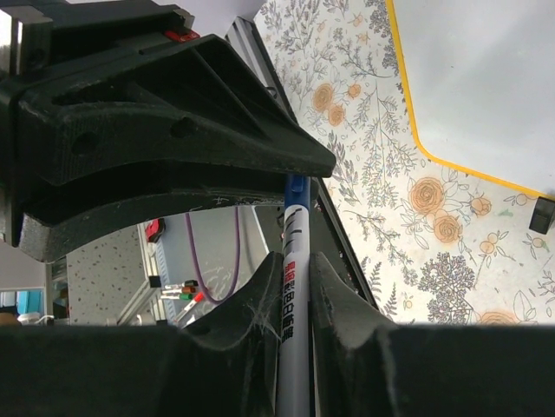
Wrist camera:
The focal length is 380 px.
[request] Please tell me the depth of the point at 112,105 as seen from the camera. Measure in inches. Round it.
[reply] Approx. 4 inches
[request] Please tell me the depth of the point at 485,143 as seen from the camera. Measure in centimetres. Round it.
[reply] Approx. 30 centimetres
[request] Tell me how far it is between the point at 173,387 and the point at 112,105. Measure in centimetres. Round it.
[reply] Approx. 9 centimetres
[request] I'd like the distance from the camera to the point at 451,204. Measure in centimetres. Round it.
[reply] Approx. 37 centimetres
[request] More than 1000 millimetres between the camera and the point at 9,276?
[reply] Yes
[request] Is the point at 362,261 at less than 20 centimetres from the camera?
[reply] No
